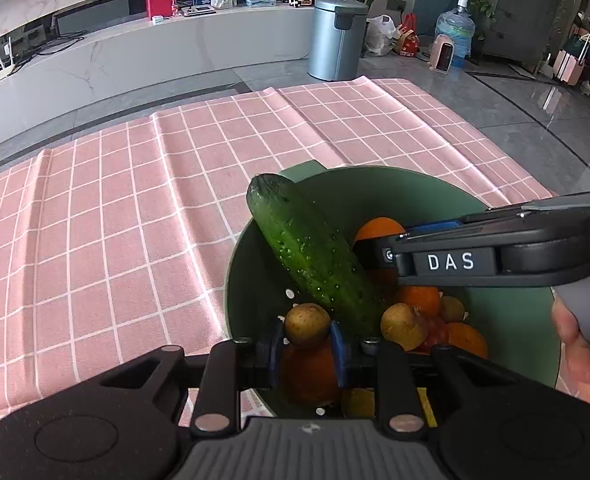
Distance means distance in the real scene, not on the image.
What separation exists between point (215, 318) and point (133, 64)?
1465 mm

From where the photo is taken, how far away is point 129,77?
124.0cm

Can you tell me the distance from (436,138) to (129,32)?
4.504 ft

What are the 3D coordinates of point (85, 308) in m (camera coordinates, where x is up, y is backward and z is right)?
(-0.052, -0.217, -0.165)

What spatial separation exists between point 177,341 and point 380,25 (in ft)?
6.603

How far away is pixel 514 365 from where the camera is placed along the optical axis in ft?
0.527

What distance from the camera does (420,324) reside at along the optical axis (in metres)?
0.161

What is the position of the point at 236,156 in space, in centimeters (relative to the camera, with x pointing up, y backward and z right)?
(8.9, -34.2, -6.3)

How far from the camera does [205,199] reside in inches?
11.77

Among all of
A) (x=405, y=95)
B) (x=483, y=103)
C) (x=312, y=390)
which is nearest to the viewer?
(x=312, y=390)

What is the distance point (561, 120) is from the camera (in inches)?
64.98

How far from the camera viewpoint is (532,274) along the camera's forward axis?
0.290 ft

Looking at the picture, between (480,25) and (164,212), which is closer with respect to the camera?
(164,212)

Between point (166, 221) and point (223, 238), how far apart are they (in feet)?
0.189

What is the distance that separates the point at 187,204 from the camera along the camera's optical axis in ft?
0.961

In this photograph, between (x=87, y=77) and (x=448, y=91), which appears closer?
(x=87, y=77)

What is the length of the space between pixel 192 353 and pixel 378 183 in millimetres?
173

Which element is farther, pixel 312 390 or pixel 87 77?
pixel 87 77

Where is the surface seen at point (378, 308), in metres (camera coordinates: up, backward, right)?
(-0.038, -0.175, 0.046)

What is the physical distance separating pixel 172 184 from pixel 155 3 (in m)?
1.460

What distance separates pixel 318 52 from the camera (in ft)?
4.384

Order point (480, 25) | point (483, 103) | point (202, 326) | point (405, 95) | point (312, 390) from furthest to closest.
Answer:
point (480, 25) → point (483, 103) → point (405, 95) → point (202, 326) → point (312, 390)

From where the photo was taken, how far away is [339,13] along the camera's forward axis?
44.79 inches
